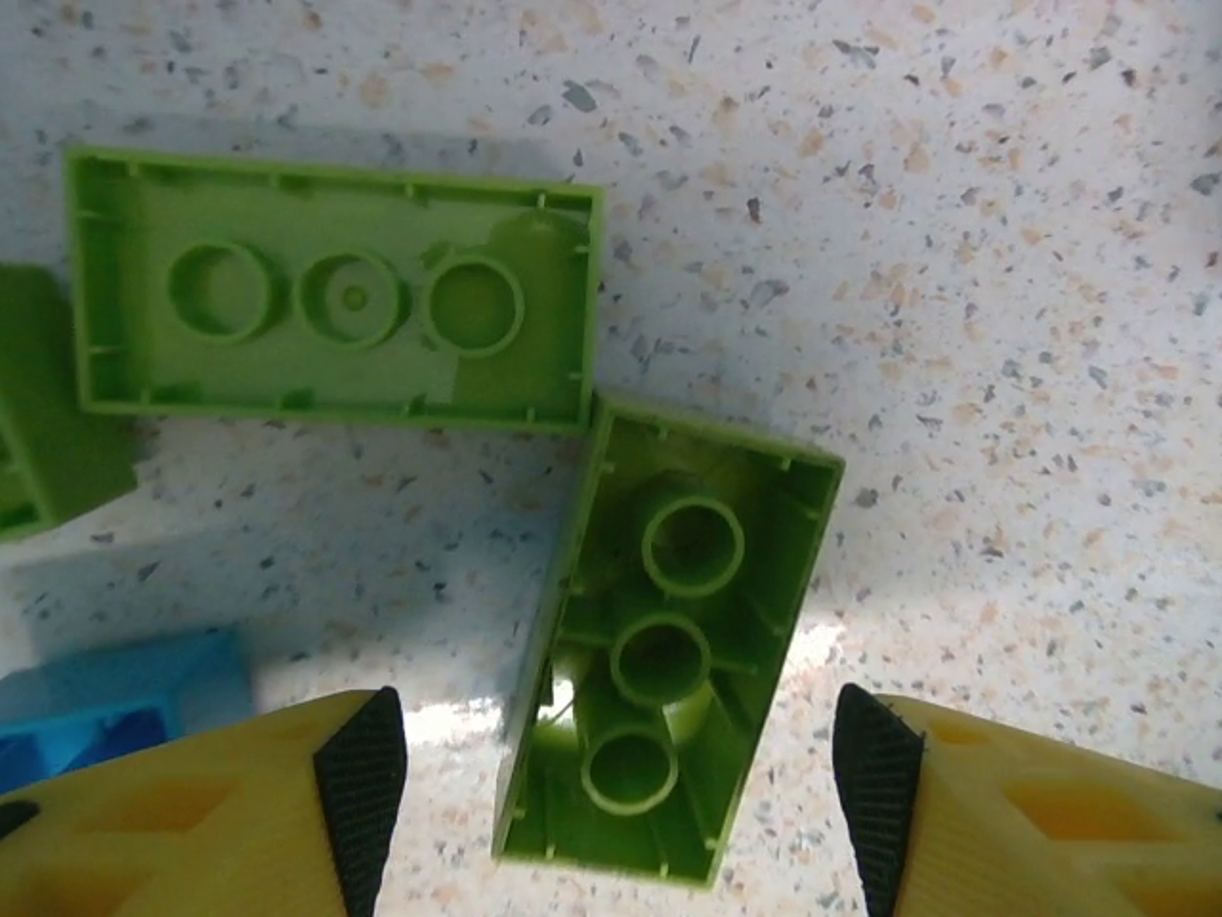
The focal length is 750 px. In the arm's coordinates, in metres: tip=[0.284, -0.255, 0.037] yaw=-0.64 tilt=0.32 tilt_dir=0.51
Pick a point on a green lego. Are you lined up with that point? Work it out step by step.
Green lego: pixel (697, 516)
Going straight down, the gripper lands at: (615, 707)
Offset right in the picture: about 0.012 m
Offset up in the picture: about 0.024 m
Picture right, in the arm's axes = (cos(yaw), sin(yaw)) = (cos(-0.64), sin(-0.64)) = (0.802, -0.597)
Picture up, in the arm's axes = (-sin(yaw), cos(yaw)) = (0.597, 0.802)
Move = offset right * picture right + offset up * picture up = 0.012 * (0.802, -0.597) + 0.024 * (0.597, 0.802) = (0.024, 0.012) m
Goal = tip + move = (0.284, -0.255) + (0.024, 0.012) = (0.308, -0.243) m
Distance to move = sqrt(0.024^2 + 0.012^2) = 0.027 m
Lined up (within 0.02 m)? 0.027 >= 0.02, so no
